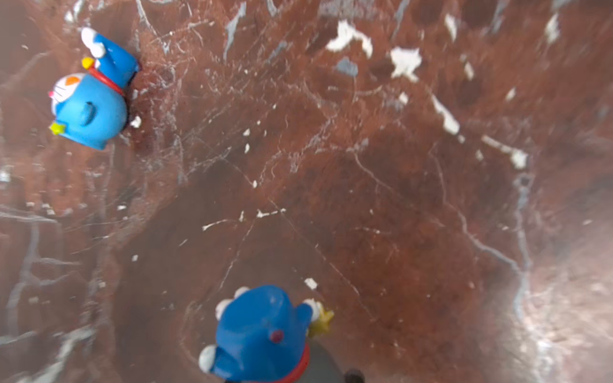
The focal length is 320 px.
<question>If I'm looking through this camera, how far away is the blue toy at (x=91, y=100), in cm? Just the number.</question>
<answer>13.8</answer>
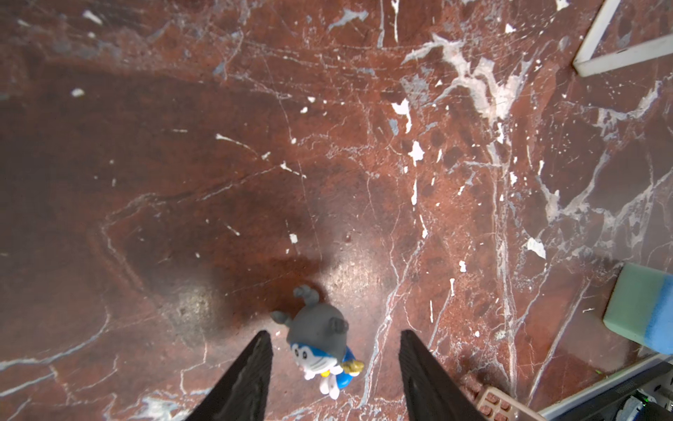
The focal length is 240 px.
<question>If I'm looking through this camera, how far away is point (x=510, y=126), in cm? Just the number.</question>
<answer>15.7</answer>
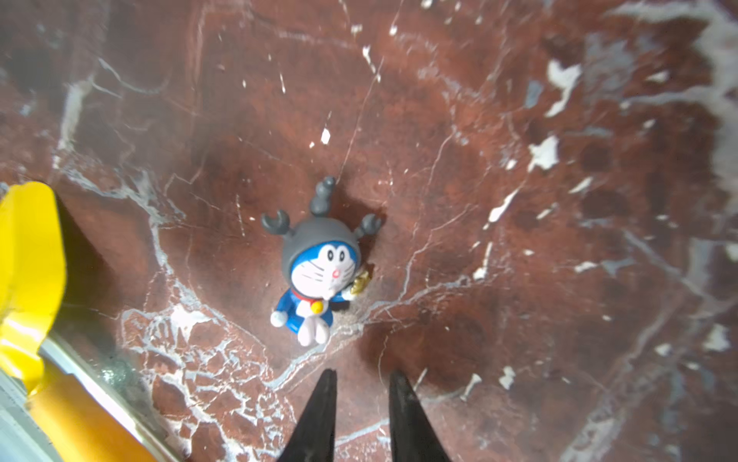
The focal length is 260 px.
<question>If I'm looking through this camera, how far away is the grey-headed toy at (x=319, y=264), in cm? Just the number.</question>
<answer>8.6</answer>
